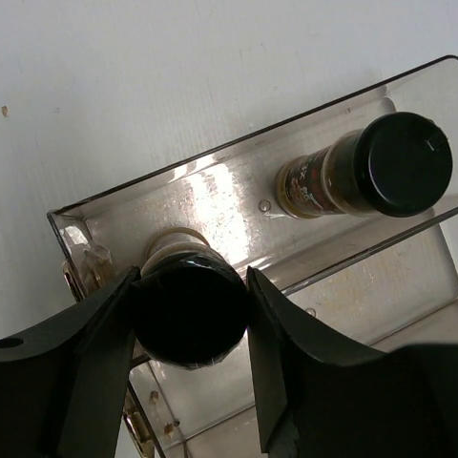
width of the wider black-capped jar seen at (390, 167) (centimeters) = 4
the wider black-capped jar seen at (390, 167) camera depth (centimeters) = 14
